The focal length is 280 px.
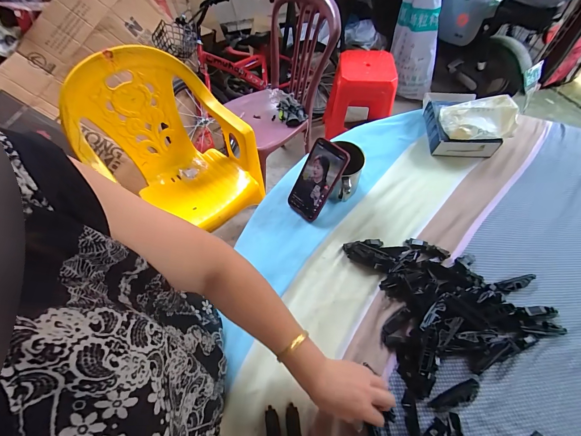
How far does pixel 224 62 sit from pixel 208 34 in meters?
0.615

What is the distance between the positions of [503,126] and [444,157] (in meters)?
0.127

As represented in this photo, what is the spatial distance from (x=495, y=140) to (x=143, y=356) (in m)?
0.771

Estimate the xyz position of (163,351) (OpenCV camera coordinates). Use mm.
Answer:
(-109, 115, 244)

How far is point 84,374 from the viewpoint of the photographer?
0.178 metres

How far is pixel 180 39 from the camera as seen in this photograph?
5.429 ft

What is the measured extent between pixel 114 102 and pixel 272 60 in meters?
0.832

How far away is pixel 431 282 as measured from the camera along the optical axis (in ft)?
1.654

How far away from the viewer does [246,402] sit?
1.434 ft

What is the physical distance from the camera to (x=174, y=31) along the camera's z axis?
1.601 m

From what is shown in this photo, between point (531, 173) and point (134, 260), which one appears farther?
point (531, 173)

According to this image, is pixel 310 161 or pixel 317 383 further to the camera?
pixel 310 161

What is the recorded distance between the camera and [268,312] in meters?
0.359

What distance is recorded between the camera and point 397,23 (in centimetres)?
193.4

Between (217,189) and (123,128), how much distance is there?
439 mm

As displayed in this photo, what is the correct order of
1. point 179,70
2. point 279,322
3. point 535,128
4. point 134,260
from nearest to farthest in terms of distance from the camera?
point 134,260, point 279,322, point 535,128, point 179,70

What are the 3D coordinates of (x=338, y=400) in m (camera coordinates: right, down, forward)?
(0.062, 0.236, 0.368)

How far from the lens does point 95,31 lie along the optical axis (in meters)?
1.556

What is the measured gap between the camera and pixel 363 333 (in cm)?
48.3

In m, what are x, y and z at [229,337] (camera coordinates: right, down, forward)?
(-0.104, 0.204, 0.485)

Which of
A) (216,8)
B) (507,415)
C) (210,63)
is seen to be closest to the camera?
(507,415)

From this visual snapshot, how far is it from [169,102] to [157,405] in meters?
1.267
